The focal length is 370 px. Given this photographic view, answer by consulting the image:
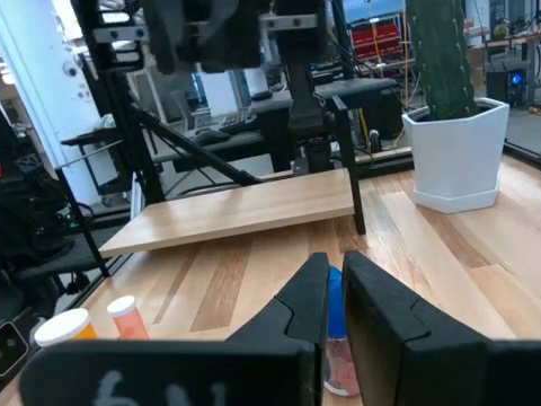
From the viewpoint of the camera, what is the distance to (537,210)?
475mm

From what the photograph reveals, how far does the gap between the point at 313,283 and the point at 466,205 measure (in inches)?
20.04

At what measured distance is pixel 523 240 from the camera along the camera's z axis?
0.41m

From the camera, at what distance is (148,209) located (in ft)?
2.52

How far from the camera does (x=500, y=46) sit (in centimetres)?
387.1

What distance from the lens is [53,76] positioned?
135.88 inches

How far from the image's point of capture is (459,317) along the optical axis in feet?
1.08

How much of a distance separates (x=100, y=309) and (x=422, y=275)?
446 mm

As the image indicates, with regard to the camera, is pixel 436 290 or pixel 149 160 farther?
pixel 149 160

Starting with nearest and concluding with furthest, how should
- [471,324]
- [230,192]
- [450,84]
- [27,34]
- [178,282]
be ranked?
[471,324] → [450,84] → [178,282] → [230,192] → [27,34]

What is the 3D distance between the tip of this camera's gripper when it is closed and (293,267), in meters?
0.40

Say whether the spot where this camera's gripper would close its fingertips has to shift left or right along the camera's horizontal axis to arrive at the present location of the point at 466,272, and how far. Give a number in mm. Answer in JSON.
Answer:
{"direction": "right", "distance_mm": 198}

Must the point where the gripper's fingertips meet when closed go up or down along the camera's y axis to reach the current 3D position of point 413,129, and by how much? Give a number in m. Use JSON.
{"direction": "up", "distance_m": 0.124}

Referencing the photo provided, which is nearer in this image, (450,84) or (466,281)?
(466,281)

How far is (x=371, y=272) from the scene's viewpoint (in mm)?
86

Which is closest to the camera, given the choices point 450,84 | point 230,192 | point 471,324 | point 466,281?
point 471,324

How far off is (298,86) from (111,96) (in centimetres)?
35.2

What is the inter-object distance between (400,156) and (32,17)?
3711mm

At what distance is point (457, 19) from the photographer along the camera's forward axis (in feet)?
1.44

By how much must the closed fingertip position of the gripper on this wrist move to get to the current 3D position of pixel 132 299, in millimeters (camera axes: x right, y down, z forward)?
(-164, 83, 287)

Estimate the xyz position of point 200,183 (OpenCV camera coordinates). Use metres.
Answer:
(-0.171, -0.048, 0.908)

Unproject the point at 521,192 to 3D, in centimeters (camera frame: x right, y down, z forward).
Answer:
(39.1, -1.7, 53.6)

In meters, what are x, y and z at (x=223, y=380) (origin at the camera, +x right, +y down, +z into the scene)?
(-0.005, 0.017, 0.036)

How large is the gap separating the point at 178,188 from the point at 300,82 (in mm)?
401

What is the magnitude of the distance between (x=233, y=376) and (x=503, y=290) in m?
0.40

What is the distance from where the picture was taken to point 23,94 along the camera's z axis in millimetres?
3272
